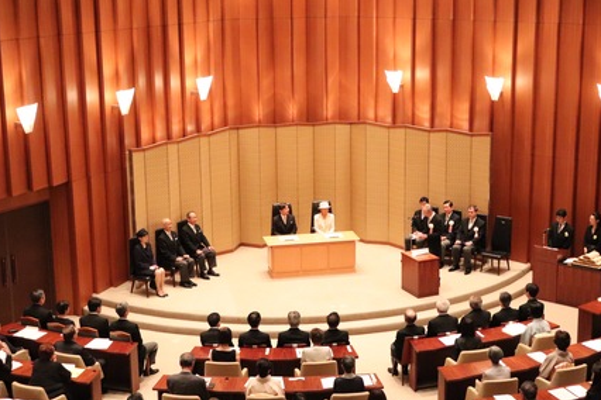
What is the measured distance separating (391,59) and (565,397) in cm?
879

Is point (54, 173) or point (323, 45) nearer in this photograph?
point (54, 173)

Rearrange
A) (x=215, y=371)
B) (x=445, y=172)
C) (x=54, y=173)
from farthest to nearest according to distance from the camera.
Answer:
(x=445, y=172)
(x=54, y=173)
(x=215, y=371)

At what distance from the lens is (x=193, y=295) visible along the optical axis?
1559cm

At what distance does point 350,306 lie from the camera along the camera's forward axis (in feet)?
48.9

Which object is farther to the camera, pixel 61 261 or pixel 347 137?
pixel 347 137

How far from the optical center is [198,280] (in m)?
16.3

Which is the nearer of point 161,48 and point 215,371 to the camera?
point 215,371

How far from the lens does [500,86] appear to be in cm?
1649

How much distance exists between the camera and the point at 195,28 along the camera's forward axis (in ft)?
55.2

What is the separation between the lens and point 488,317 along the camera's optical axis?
12670mm

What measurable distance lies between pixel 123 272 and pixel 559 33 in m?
8.60

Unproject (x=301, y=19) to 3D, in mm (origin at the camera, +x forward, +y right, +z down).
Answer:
(17775, 14, -3459)

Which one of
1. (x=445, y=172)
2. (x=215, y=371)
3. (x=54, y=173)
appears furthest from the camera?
(x=445, y=172)

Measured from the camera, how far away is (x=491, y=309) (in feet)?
50.7

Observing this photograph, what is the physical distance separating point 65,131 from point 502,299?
7191mm

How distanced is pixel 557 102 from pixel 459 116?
1843 mm

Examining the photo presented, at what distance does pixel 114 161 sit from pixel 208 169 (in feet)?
6.68

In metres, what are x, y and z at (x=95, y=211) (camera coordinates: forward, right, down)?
(15.55, -3.39, 0.20)

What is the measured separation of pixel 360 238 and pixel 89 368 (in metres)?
7.97

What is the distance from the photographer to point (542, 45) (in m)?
16.1

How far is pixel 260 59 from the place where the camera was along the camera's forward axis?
17792 millimetres

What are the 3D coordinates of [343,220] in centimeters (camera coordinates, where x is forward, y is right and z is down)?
(1856, 85, 41)
